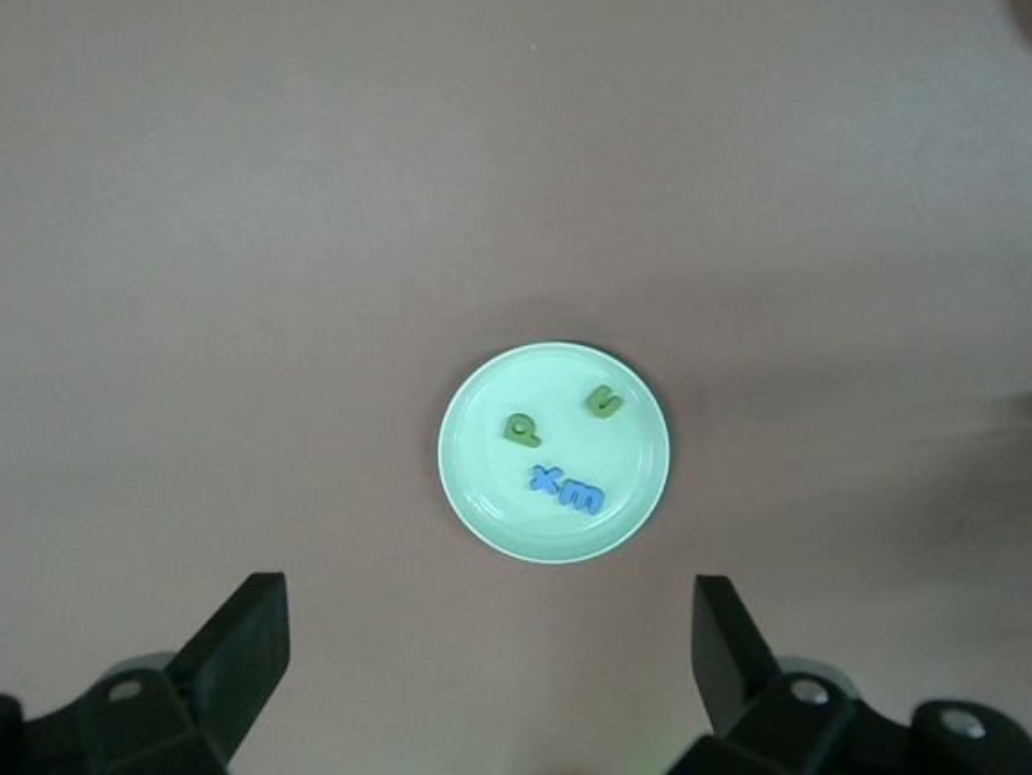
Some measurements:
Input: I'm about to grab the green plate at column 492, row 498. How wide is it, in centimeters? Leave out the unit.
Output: 20.0
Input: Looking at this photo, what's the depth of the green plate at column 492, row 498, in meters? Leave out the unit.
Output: 0.628
